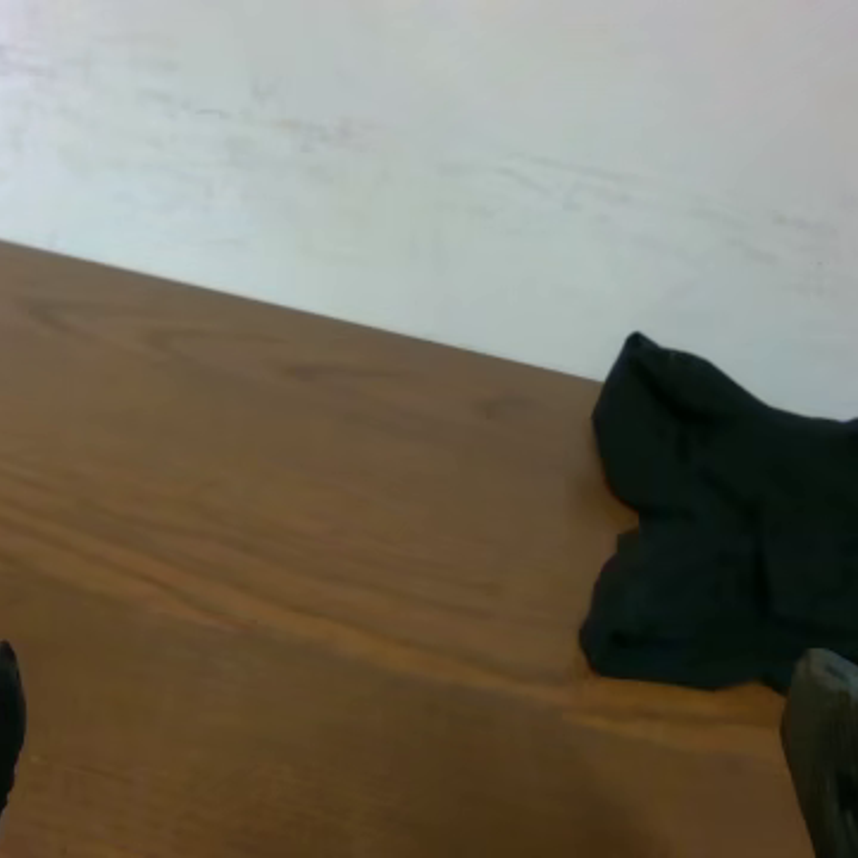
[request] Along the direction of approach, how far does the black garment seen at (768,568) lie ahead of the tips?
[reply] about 9.8 in
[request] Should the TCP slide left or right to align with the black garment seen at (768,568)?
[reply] right
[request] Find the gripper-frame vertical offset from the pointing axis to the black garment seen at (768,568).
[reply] down by 6.0 in
